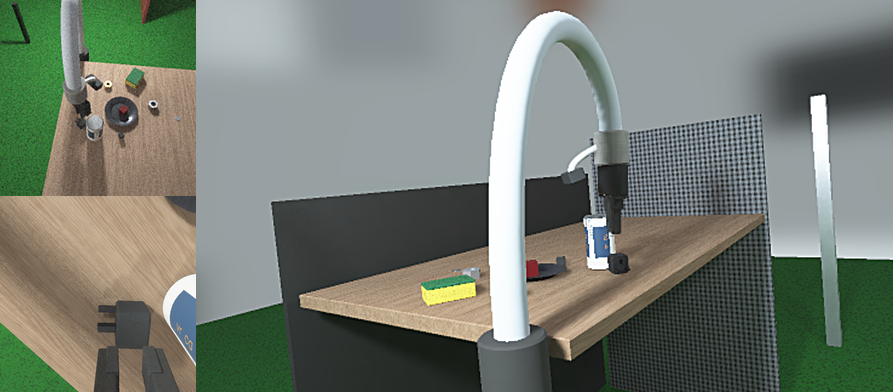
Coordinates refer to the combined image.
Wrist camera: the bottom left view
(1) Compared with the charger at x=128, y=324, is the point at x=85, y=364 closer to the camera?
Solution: No.
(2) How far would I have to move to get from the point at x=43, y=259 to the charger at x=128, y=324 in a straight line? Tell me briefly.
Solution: The charger at x=128, y=324 lies at a distance from the point at x=43, y=259 of about 10.3 centimeters.
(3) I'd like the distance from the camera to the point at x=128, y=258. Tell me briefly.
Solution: The distance from the camera to the point at x=128, y=258 is 19.9 centimeters.
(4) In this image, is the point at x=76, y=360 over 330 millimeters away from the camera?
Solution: No.
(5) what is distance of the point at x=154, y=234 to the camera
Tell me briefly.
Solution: Looking through the camera, the point at x=154, y=234 is about 19.1 centimeters away.
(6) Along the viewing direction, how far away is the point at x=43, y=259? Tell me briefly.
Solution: Seen from the camera, the point at x=43, y=259 lies at a depth of 20.3 centimeters.
